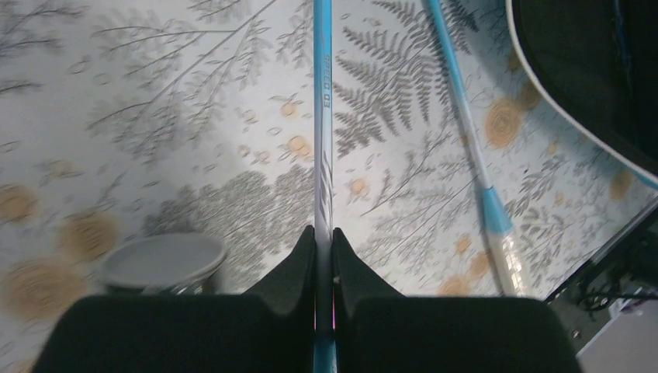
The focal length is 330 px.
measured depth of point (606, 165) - 37.9 cm
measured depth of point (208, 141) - 21.1 cm
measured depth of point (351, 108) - 24.3 cm
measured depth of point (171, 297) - 3.5 cm
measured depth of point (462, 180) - 30.0 cm
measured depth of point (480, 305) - 3.4 cm
